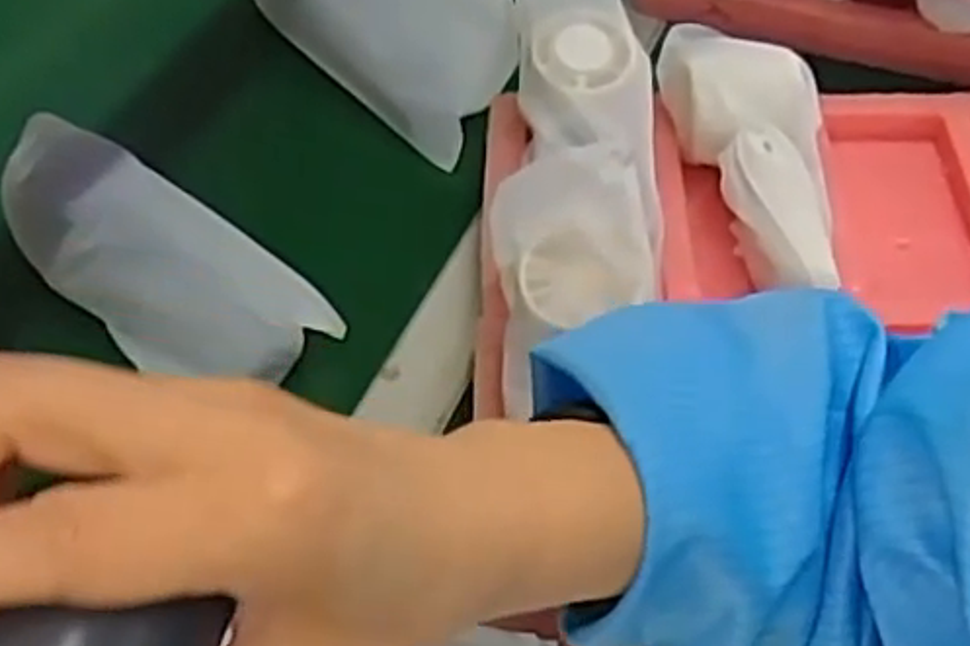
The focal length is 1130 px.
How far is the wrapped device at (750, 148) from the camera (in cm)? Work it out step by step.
Opposite edges: (733, 36), (759, 288)
Real size ≈ 13.0 cm
Size in the image = √((759 − 733)² + (288 − 36)²) = 253 px
Depth = focal length × real size / size in the image = 1130 × 13.0 / 253 = 58.1 cm
